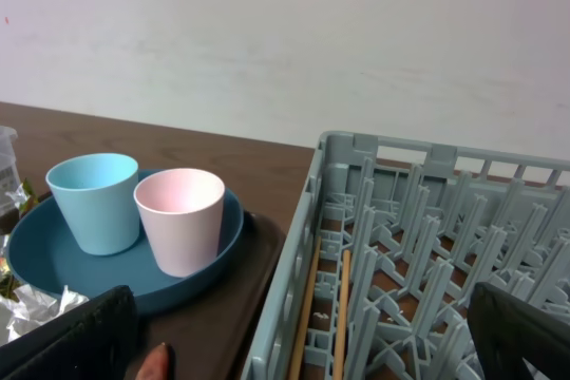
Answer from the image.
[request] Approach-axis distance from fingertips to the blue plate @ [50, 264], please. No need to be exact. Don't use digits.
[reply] seventeen centimetres
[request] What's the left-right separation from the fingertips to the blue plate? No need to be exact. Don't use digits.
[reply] left by twenty-two centimetres
